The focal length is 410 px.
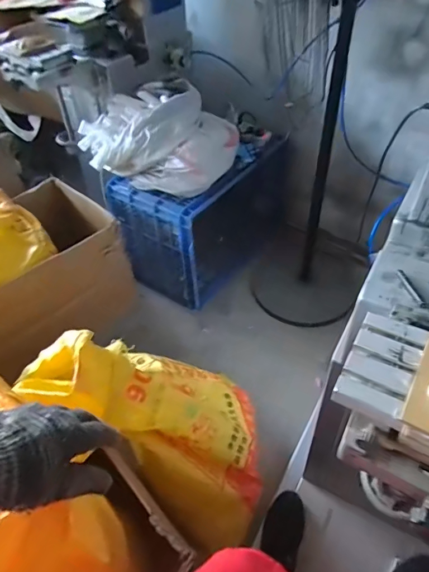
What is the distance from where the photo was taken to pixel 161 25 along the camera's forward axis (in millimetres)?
1525

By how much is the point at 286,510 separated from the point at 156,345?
0.69 m

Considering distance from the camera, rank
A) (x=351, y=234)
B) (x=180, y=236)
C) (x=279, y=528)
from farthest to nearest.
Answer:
(x=351, y=234), (x=180, y=236), (x=279, y=528)

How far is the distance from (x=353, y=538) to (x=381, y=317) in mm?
654

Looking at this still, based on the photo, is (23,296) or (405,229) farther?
(23,296)

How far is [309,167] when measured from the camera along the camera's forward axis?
55.84 inches

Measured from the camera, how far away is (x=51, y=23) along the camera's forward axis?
1399mm

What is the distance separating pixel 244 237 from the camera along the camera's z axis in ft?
5.62

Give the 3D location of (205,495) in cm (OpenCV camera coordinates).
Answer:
(-2.3, 52.0, 102.6)

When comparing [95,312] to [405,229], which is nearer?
[405,229]

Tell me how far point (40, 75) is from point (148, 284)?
828 mm

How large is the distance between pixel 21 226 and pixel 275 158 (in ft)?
3.09

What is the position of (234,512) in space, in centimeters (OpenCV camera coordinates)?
(4.9, 56.3, 102.9)

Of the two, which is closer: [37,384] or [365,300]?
[365,300]

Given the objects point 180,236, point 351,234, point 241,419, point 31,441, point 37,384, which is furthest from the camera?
point 351,234

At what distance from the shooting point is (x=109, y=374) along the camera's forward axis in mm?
913

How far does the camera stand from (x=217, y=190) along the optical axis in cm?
144.6

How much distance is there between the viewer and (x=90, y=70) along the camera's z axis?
1407 mm

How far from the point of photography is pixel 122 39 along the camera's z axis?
5.038ft

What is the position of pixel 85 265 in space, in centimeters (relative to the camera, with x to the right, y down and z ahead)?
(-42.0, -6.6, 134.9)

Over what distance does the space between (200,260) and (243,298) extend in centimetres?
25.8

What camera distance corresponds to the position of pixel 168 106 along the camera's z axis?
1.33 metres

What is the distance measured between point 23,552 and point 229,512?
2.545 ft
